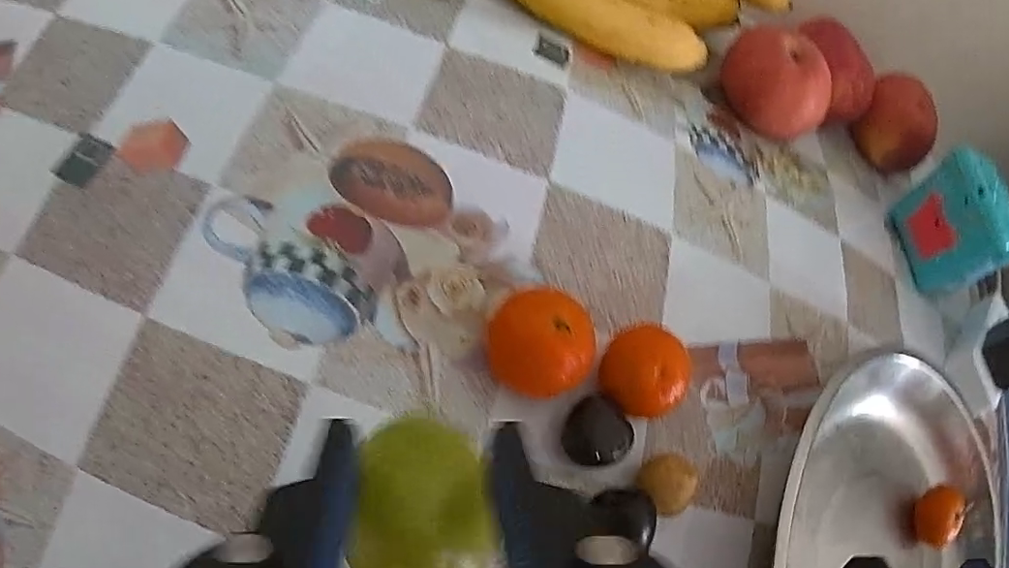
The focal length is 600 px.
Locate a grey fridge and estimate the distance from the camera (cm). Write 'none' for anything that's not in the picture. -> none
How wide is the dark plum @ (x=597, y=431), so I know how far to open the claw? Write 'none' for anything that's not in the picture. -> 2.6cm.
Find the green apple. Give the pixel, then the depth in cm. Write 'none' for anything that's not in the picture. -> (x=423, y=523), 11.4cm
